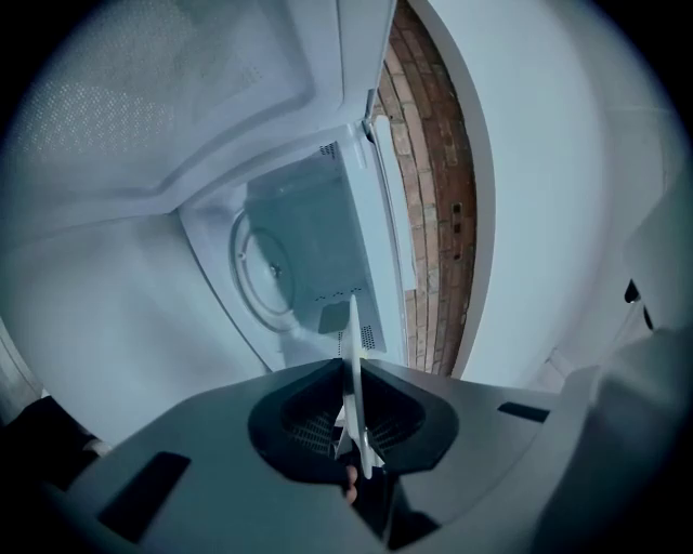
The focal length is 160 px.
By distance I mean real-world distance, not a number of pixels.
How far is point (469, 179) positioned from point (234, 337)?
0.82 m

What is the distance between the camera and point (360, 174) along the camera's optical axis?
140 mm

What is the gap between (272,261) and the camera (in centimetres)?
30.9

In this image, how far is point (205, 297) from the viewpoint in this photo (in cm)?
18.0

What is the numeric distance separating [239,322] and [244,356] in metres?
0.06

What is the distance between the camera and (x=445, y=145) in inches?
16.91

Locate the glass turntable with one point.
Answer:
[266, 271]

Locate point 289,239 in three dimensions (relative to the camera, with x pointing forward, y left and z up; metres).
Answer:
(0.392, 0.144, 0.096)

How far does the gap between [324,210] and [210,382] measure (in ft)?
1.28

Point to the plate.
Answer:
(354, 356)

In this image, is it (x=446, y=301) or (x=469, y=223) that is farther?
(x=446, y=301)

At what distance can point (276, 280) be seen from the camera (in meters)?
0.31

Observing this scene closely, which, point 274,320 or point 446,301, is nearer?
point 274,320

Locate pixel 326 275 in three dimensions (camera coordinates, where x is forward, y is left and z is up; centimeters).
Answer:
(43.5, 5.5, 0.6)

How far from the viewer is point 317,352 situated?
0.26 m

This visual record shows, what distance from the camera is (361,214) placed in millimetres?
157

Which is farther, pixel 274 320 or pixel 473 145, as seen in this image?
pixel 473 145

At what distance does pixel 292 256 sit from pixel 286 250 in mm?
25

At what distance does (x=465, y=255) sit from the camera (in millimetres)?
599
